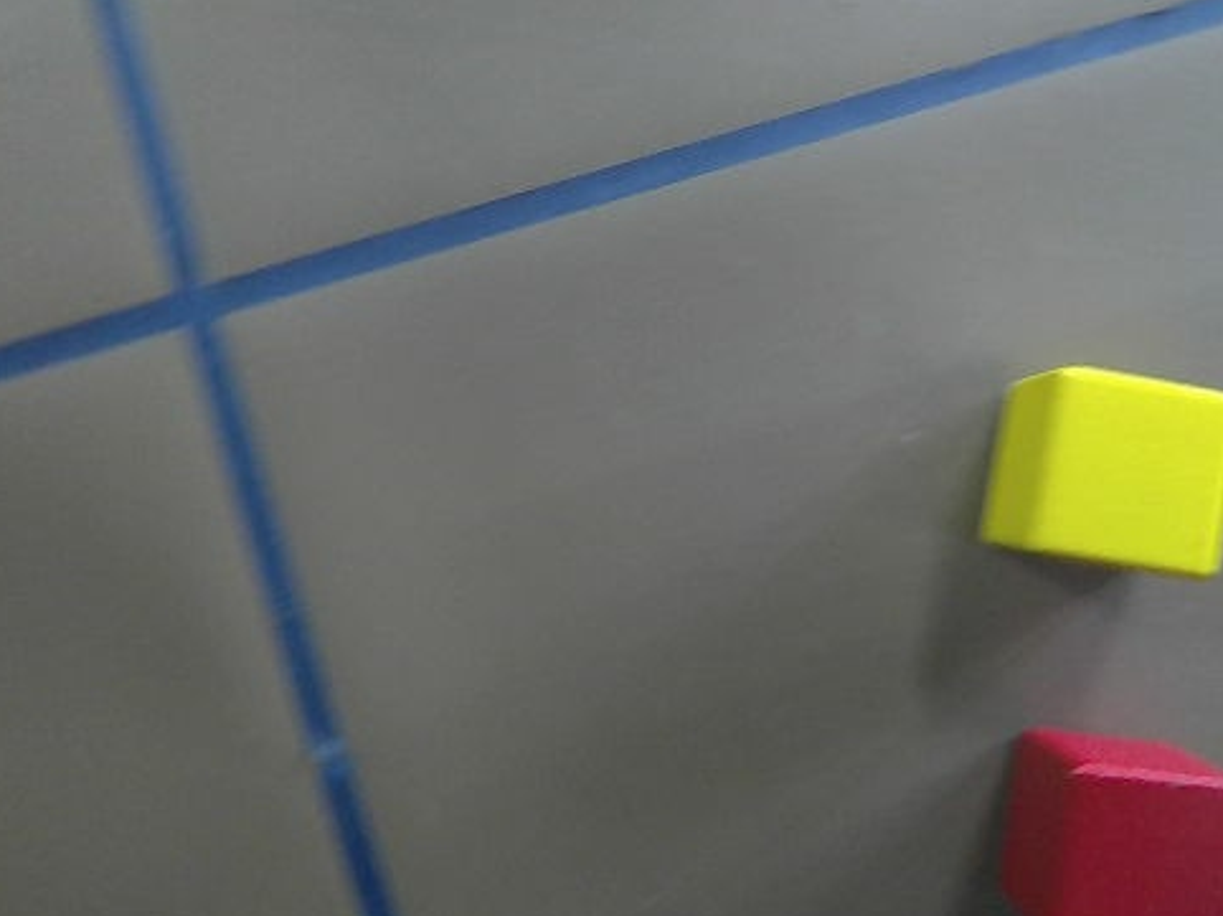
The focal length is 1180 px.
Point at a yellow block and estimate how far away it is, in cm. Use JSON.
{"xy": [1112, 465], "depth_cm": 30.4}
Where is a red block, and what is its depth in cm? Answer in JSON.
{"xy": [1125, 838], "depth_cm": 30.5}
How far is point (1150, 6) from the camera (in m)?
0.357
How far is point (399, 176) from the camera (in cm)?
34.2
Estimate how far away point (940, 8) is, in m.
0.353
